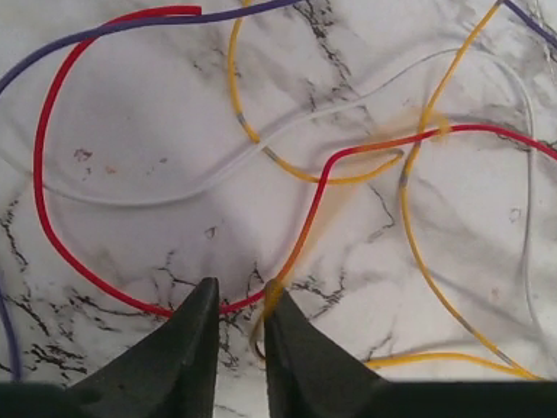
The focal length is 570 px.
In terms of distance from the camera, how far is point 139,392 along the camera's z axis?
7.6 cm

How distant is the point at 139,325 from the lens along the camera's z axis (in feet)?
0.478

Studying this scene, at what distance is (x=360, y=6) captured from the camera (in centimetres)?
17.0

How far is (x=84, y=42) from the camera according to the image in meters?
0.138

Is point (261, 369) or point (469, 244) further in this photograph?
point (469, 244)

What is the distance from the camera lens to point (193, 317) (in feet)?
0.373

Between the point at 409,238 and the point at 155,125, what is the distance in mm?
86

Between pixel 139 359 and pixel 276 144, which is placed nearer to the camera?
pixel 139 359

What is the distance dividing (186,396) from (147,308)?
2.91 inches

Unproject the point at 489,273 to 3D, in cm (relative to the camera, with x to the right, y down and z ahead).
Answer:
(7.1, 2.2, 19.5)

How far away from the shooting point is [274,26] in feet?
0.522

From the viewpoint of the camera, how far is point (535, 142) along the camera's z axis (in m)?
0.198

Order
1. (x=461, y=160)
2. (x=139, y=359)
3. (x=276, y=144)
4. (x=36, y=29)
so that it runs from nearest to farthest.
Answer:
(x=139, y=359), (x=36, y=29), (x=276, y=144), (x=461, y=160)

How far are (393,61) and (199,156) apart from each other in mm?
69

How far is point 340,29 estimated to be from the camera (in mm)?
168

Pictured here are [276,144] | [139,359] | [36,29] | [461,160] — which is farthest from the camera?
[461,160]

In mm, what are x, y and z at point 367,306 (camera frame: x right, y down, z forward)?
(27, 30, 175)

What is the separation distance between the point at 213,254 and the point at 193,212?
13 mm

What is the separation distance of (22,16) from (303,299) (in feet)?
0.344

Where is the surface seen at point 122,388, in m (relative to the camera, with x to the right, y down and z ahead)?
(-0.022, 0.025, 0.078)

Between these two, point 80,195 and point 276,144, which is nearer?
point 80,195

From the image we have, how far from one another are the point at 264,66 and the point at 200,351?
8.8 cm

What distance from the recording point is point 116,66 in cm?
14.1
